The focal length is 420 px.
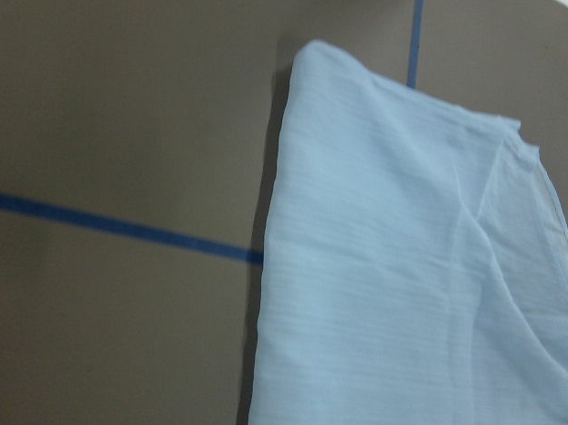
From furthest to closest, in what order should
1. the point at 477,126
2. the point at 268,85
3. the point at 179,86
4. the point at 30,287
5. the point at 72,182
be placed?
the point at 477,126 > the point at 268,85 > the point at 179,86 > the point at 72,182 > the point at 30,287

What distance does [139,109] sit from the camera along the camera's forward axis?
0.946 ft

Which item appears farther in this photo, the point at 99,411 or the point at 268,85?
the point at 268,85

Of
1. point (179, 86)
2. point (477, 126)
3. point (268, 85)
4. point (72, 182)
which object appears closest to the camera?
point (72, 182)

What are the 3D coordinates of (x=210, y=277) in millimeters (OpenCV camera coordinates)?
(-49, 44, 286)

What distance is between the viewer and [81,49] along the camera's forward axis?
28.0cm

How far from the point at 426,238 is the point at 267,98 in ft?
0.586

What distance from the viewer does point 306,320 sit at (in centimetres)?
30.7

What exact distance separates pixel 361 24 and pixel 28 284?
33.2cm

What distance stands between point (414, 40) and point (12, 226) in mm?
366

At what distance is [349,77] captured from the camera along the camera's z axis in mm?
345

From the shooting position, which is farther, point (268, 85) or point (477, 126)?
point (477, 126)

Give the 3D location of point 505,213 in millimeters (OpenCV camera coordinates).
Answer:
(214, 1, 411)

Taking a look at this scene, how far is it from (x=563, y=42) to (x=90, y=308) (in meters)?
0.580

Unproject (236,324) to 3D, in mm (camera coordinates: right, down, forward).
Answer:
(-32, 76, 287)

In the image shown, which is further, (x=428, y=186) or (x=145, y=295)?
(x=428, y=186)

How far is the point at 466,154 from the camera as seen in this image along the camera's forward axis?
15.93 inches

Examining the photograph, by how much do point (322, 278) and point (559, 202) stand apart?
29.5cm

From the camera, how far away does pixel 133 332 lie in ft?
0.859

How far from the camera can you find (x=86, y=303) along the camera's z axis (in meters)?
0.253

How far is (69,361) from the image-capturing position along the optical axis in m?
0.246

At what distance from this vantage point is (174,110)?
0.978ft

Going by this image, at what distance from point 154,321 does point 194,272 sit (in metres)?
0.039
